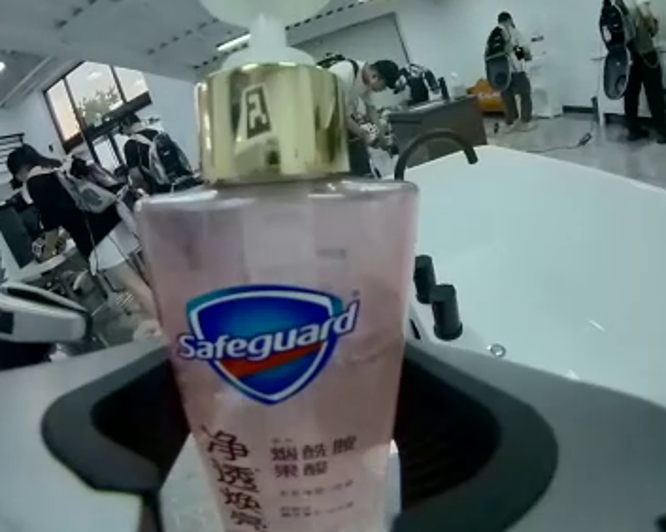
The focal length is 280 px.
camera range gap the spot at 417,353 over the spot at 236,315 (mm):
24
depth to the bottle located at 280,353 (mm):
74
camera depth of the spot at 302,429 (mm):
84
deeper object, the spot at 97,2 vs the spot at 327,212:
spot at 97,2
the spot at 117,317 compared to the spot at 395,402, nearer:
spot at 395,402
point-to-point distance the spot at 97,2–the bottle located at 280,353 (mm):
3570
